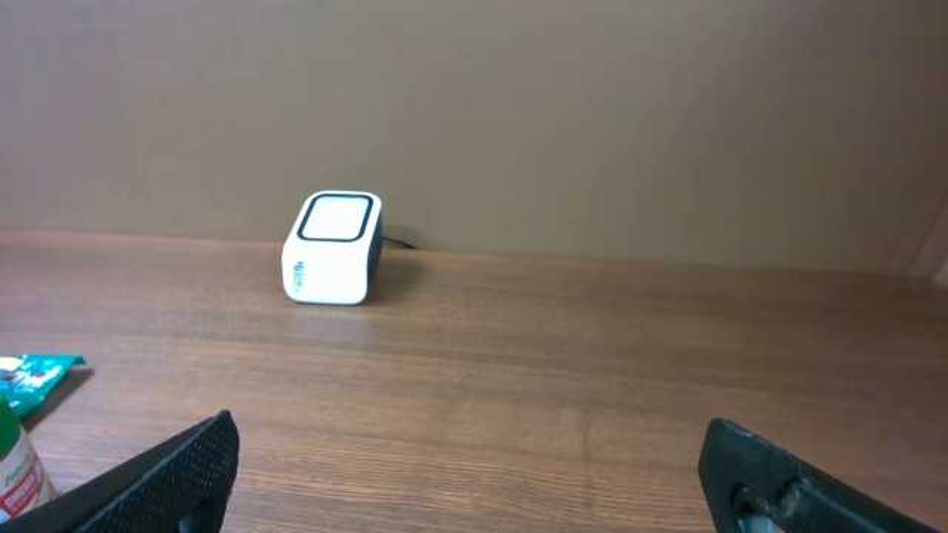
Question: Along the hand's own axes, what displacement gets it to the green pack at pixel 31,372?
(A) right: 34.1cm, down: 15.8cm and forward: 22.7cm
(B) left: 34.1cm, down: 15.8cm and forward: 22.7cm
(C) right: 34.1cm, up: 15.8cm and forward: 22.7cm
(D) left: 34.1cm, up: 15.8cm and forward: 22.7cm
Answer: B

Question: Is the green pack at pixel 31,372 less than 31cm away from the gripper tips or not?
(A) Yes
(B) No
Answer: B

